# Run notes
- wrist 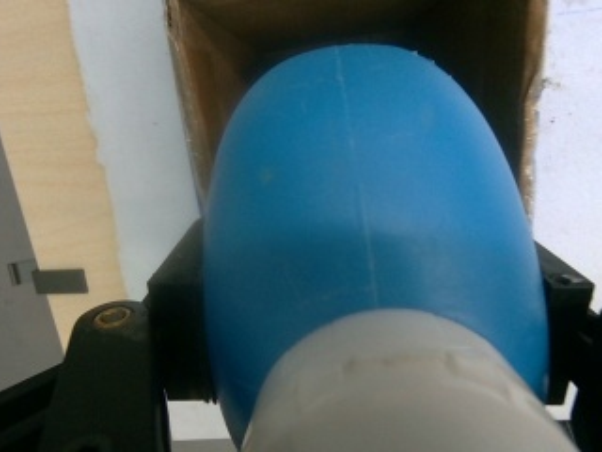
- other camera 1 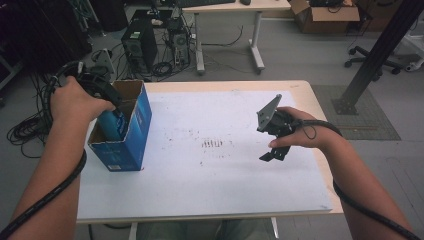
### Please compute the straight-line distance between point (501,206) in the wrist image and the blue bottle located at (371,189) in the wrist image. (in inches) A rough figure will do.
The estimated distance from the blue bottle located at (371,189) in the wrist image to point (501,206) in the wrist image is 1 inch.

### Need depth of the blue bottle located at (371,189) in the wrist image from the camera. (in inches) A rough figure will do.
Seen from the camera, the blue bottle located at (371,189) in the wrist image lies at a depth of 3 inches.

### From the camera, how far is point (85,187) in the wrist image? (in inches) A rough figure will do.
From the lens, point (85,187) in the wrist image is about 12 inches away.

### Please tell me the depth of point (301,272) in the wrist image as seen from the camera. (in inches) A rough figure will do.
The camera sees point (301,272) in the wrist image at a depth of 3 inches.

